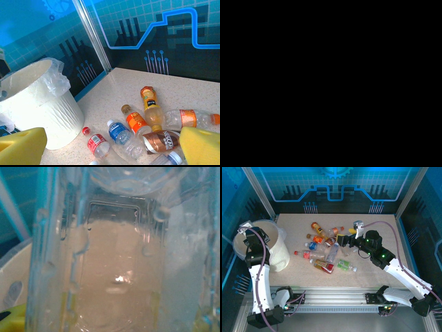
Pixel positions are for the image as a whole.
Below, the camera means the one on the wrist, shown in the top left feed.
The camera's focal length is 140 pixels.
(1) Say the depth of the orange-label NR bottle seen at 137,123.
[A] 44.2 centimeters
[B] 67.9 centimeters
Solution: A
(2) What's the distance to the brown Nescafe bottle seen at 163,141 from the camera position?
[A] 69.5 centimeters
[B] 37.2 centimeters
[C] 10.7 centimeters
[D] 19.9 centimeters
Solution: B
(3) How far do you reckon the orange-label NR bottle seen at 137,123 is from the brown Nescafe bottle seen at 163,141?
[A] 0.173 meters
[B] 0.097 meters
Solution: B
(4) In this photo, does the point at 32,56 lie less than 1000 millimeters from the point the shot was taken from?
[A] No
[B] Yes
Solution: B
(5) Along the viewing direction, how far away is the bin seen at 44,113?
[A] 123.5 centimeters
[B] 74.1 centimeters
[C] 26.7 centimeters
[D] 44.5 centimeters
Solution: D
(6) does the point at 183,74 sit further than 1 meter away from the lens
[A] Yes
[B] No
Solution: B
